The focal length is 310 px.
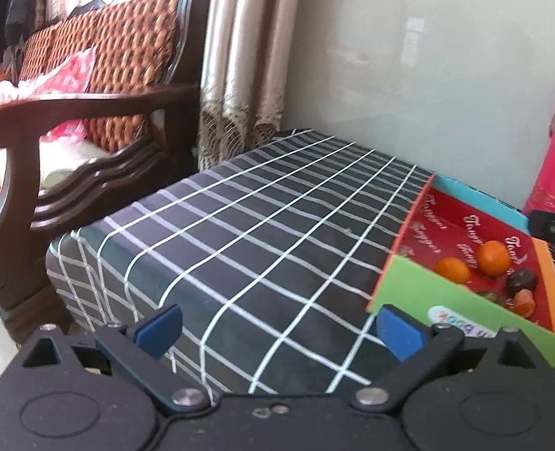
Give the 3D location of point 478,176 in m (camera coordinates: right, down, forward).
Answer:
(0.403, -0.100, 0.528)

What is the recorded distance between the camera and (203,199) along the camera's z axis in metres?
0.336

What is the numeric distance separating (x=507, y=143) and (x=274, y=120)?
1.618ft

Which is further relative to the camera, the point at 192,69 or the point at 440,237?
the point at 192,69

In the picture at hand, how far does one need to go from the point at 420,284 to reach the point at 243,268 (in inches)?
5.36

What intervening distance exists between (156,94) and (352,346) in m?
0.603

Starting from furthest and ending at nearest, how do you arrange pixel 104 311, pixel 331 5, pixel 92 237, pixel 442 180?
pixel 331 5
pixel 442 180
pixel 104 311
pixel 92 237

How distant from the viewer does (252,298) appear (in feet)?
0.731

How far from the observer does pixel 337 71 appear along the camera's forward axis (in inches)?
24.02

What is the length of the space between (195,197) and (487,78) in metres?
0.563

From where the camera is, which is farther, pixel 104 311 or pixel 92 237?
pixel 104 311

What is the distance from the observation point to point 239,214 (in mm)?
319

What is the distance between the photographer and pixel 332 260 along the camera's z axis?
0.274m

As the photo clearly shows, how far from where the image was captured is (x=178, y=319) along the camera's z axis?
0.403ft

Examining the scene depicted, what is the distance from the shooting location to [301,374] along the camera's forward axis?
0.178 m

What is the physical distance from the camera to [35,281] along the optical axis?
478 mm

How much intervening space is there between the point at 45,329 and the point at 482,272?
0.355 metres

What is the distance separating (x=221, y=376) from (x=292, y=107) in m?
0.631

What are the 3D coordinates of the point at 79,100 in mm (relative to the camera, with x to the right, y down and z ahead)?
(-339, -215, 426)

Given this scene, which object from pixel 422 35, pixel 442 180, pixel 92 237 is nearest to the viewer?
pixel 92 237

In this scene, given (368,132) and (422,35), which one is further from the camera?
(368,132)

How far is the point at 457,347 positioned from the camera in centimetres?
7.6

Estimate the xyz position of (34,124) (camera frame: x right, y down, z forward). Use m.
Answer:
(-0.397, -0.167, 0.376)
